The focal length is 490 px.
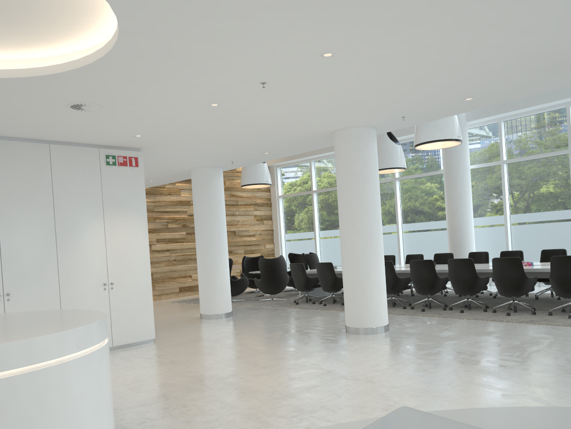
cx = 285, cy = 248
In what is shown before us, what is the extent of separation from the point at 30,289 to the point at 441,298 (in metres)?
8.09

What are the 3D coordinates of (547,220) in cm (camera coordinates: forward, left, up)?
(1214, -643, 68)

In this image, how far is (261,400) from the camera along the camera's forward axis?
4579 millimetres

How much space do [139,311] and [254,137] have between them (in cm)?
327

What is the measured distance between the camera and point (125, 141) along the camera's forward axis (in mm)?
7317

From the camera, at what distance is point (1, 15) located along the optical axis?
3.80m

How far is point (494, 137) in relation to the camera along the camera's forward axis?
42.5 ft

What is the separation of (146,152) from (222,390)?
15.6ft

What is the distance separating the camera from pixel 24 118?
5.83m

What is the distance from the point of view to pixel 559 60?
16.5ft

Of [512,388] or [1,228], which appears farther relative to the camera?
[1,228]

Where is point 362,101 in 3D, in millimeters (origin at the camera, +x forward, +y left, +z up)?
(6039, -943, 1797)

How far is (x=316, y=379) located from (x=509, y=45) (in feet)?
12.2

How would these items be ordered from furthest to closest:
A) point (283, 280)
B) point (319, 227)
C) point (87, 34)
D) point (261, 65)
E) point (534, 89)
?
point (319, 227)
point (283, 280)
point (534, 89)
point (261, 65)
point (87, 34)

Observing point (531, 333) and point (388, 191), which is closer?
point (531, 333)

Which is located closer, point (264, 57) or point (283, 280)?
point (264, 57)

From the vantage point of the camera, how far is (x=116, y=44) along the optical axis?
3958 mm

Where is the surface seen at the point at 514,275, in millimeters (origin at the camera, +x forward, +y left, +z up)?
(8102, -3750, -430)

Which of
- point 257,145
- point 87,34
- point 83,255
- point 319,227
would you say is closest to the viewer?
point 87,34

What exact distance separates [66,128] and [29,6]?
2.88 meters

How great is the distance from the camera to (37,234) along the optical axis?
6807 millimetres

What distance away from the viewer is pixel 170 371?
590cm

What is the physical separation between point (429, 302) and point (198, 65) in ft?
21.6
